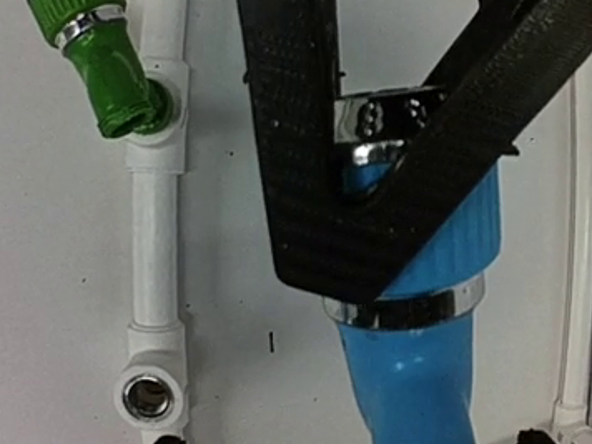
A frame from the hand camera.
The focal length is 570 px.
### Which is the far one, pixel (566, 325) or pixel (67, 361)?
pixel (566, 325)

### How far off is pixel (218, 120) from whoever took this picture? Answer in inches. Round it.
14 inches

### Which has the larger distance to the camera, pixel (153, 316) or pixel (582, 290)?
pixel (582, 290)

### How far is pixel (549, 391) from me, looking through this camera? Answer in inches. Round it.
21 inches

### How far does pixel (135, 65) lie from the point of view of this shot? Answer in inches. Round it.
8 inches

